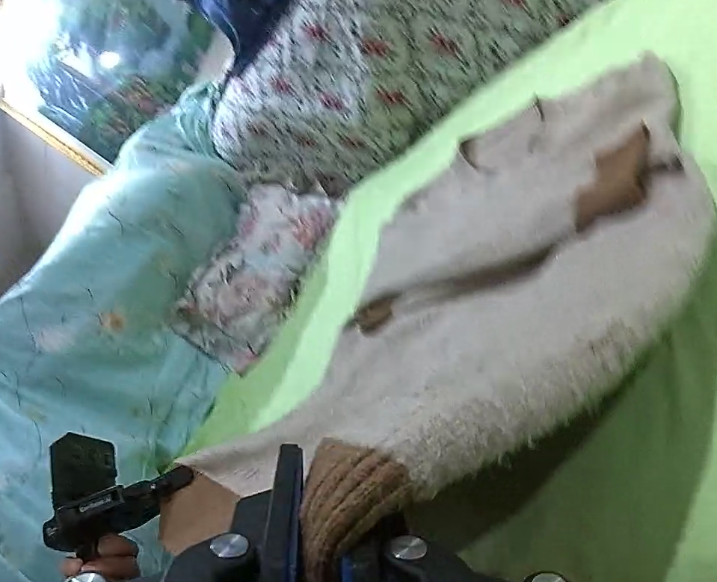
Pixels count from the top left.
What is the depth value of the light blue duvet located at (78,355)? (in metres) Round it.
0.71m
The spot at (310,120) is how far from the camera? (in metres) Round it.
0.84m
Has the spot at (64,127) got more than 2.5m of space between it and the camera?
no
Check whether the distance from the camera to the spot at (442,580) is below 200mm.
yes
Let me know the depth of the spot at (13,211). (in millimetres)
2336mm
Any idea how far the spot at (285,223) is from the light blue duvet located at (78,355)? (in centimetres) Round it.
48cm
